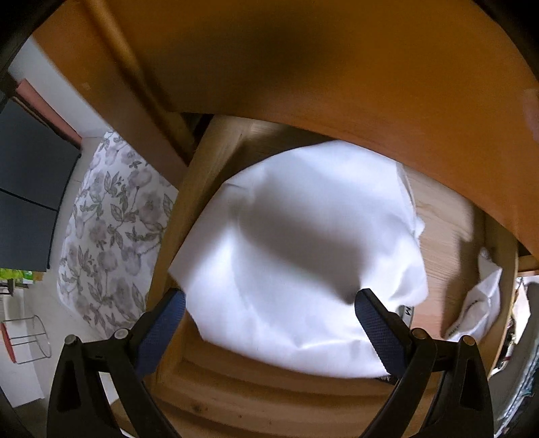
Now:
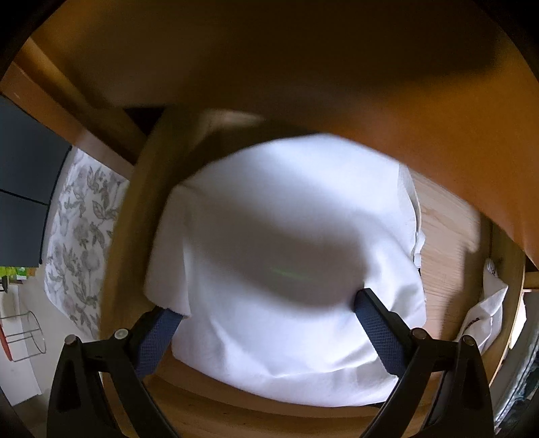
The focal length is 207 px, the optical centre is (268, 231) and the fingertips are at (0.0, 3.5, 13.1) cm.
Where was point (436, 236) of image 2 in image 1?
[432, 226]
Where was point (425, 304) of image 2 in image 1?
[427, 286]
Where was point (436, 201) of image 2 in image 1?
[431, 197]
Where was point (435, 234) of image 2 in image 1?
[431, 225]
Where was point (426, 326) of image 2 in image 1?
[429, 306]
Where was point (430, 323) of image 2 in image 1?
[432, 303]
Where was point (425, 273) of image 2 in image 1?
[425, 258]
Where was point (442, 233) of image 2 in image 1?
[438, 224]
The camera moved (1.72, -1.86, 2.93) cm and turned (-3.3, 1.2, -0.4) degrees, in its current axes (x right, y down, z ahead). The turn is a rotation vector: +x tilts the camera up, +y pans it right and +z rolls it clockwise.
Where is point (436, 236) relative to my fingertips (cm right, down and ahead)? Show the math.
In image 1: (432, 226)
Lens distortion: too large to triangulate
Estimated depth ≈ 14.8 cm
Right of the camera ≈ 15.9 cm
Down from the camera ≈ 0.4 cm
Offset = (right, down, depth) - fingertips = (15.9, 0.4, 14.8) - (0.0, 3.5, 13.1) = (15.9, -3.1, 1.7) cm
Would the fingertips close on that exact spot? no
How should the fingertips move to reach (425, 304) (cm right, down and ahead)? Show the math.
In image 1: (427, 286)
Lens distortion: too large to triangulate
Estimated depth ≈ 14.1 cm
Right of the camera ≈ 14.5 cm
Down from the camera ≈ 6.7 cm
Offset = (right, down, depth) - fingertips = (14.5, 6.7, 14.1) - (0.0, 3.5, 13.1) = (14.5, 3.2, 1.0) cm
Would the fingertips close on that exact spot? no
